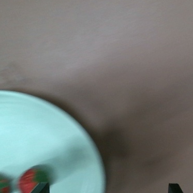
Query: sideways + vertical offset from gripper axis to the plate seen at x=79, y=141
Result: left by 0.036 m / up by 0.026 m
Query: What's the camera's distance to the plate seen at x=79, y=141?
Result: 0.216 m
